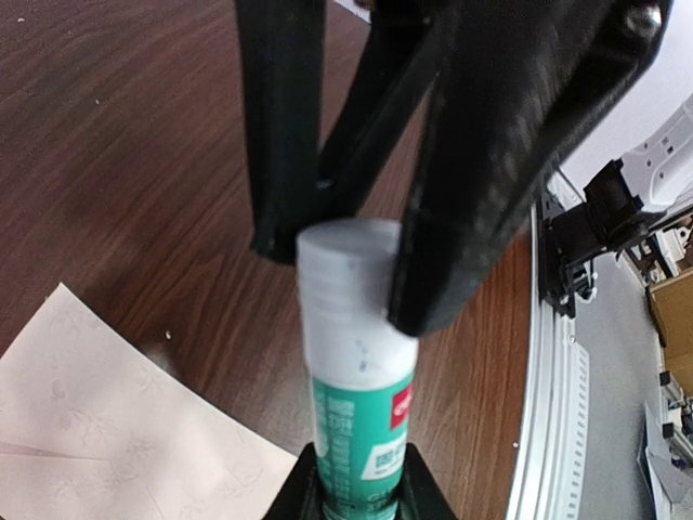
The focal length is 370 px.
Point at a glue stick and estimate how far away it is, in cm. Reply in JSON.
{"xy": [362, 362], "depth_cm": 5.2}
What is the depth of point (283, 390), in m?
0.185
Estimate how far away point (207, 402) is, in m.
0.160
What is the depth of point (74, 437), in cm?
11.8
